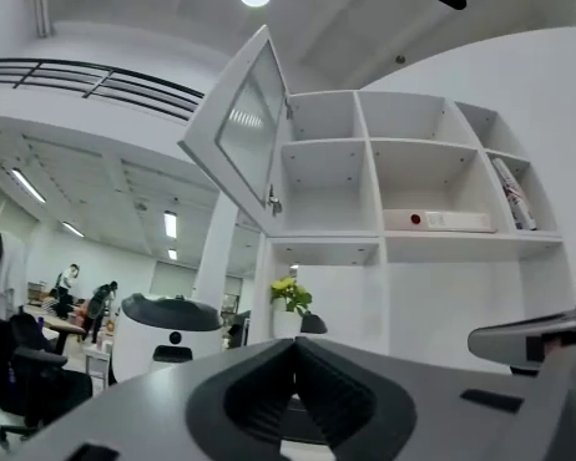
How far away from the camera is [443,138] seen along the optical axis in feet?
2.13

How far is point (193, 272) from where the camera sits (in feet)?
18.19

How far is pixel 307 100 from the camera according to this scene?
2.377 feet

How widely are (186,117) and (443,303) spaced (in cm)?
308.8

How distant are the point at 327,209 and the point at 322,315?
3.403 feet

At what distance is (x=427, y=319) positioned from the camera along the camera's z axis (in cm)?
78.4

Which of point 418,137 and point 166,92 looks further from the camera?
point 166,92

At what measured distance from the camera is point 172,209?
3.03 meters

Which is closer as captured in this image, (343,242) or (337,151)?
(343,242)

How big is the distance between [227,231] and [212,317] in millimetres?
1033

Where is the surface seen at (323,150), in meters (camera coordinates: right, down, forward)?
(0.115, -0.266, 0.595)

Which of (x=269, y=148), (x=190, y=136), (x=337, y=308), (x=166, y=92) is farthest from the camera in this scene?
(x=166, y=92)

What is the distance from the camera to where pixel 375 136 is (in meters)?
0.83

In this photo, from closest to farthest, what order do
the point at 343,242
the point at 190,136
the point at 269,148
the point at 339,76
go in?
1. the point at 190,136
2. the point at 343,242
3. the point at 269,148
4. the point at 339,76

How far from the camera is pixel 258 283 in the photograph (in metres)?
0.42

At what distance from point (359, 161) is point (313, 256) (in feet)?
1.22

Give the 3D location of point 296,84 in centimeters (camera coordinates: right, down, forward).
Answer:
(15.7, -309.2, 346.8)

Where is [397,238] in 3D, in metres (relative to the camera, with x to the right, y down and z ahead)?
(0.257, 0.016, 0.406)

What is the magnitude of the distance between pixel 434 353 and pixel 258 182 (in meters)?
1.11

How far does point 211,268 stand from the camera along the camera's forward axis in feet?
5.12

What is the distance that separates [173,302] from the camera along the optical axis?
736 millimetres

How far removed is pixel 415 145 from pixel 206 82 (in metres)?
3.34

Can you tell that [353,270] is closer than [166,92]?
Yes
